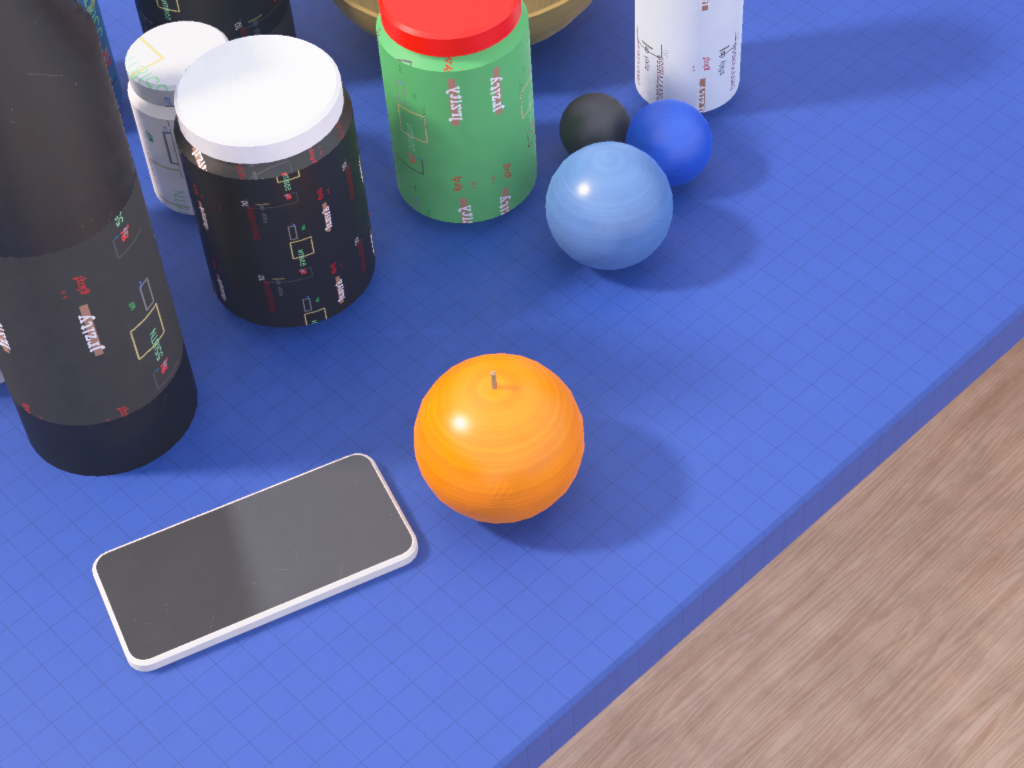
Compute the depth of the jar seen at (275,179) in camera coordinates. I'd say 898 mm.
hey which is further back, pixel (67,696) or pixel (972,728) Pixel (972,728) is further.
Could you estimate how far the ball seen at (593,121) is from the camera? It's about 1023 mm away.
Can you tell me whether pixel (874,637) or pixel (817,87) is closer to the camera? Pixel (817,87), it seems.
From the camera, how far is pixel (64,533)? 906 mm.
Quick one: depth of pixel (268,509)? Approximately 899 mm.
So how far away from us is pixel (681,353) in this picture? Pixel (681,353) sits about 959 mm away.
